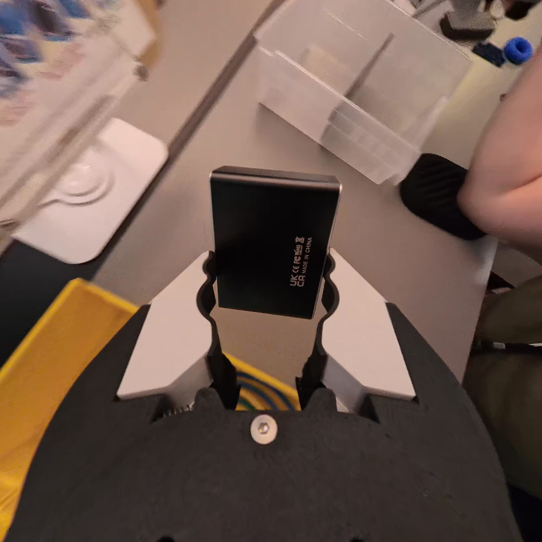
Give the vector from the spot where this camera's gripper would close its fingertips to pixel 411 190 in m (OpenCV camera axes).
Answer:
(0.249, -0.128, 0.249)

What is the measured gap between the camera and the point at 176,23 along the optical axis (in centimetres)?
41.5

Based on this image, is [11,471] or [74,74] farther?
[11,471]

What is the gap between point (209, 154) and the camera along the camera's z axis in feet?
1.240

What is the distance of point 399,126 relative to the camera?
0.447 metres

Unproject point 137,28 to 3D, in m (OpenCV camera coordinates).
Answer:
(-0.131, -0.240, 0.225)

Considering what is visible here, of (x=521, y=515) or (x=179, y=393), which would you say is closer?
(x=179, y=393)

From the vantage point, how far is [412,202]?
404 mm

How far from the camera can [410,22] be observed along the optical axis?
0.362 metres

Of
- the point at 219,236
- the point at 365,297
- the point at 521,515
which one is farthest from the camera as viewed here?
the point at 521,515

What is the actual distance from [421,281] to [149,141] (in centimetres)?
50.7

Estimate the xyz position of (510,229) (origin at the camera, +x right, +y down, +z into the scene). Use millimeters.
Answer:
(377, -65, 357)

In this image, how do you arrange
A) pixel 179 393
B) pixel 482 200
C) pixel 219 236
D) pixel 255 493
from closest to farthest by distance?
pixel 255 493
pixel 179 393
pixel 219 236
pixel 482 200

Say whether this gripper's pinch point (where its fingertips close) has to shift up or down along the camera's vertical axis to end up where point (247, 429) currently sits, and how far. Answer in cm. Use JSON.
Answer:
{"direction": "down", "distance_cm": 5.0}

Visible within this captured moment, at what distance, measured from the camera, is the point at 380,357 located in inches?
2.73

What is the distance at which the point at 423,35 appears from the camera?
1.206 feet

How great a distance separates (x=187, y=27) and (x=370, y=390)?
0.624m

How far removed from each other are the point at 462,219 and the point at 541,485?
1.336 ft

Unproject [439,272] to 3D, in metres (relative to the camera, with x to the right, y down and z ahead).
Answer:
(0.297, 0.003, 0.400)

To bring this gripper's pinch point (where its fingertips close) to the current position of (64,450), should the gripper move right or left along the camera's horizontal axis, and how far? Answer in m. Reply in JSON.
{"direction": "left", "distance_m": 0.045}

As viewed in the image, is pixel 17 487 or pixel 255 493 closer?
pixel 255 493

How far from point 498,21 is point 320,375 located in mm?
1018

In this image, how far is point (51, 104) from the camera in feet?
0.625

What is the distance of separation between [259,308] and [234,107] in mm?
408

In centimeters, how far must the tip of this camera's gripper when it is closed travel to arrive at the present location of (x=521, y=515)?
74.0

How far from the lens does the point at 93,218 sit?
0.328 m

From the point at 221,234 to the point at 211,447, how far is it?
9.4cm
